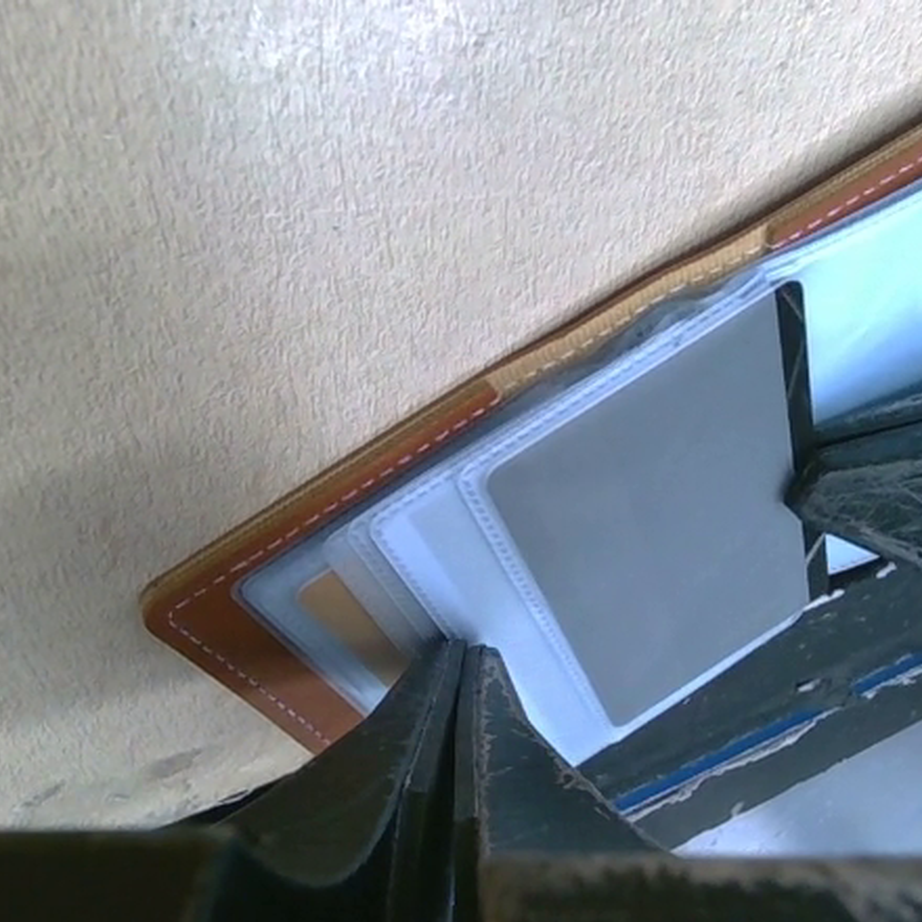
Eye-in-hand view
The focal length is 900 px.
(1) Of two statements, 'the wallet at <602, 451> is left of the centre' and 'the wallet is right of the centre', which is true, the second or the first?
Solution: the second
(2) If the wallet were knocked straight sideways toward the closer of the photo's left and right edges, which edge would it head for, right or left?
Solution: right
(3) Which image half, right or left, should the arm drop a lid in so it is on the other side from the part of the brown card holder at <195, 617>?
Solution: right
